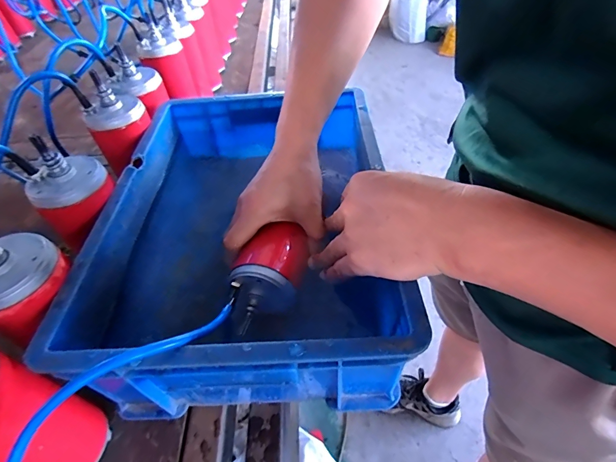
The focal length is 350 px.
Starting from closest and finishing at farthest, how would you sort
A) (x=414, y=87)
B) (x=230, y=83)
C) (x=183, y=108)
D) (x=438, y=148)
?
1. (x=183, y=108)
2. (x=230, y=83)
3. (x=438, y=148)
4. (x=414, y=87)

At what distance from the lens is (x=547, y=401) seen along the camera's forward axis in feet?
1.27

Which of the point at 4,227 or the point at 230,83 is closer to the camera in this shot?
the point at 4,227

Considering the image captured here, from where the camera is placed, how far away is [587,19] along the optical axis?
0.17 metres

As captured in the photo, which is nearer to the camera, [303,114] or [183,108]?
[303,114]

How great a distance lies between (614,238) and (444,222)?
92 millimetres

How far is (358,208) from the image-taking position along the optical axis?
28.8 cm

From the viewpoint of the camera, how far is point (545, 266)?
0.21 m

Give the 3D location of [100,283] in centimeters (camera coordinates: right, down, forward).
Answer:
(-19.5, 4.9, 32.7)

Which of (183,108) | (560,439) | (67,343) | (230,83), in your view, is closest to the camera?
(67,343)

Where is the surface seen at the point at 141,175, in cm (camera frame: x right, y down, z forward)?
(-19.7, -6.5, 41.1)

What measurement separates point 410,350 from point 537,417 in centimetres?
29.5

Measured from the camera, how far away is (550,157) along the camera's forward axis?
25.9 centimetres

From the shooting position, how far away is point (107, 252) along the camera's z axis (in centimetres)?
34.0

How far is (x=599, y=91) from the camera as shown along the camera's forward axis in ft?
0.60

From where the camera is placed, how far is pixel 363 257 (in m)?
0.28

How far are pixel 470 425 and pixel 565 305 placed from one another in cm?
100.9

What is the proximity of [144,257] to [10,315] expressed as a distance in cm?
14.0

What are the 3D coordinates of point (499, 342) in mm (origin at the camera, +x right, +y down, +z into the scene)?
(230, 134, 420)

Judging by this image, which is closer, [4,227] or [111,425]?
[111,425]

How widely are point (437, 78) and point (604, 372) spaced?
241.9 cm

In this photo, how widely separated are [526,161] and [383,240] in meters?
0.13

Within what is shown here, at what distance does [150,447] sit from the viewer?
33.9 cm
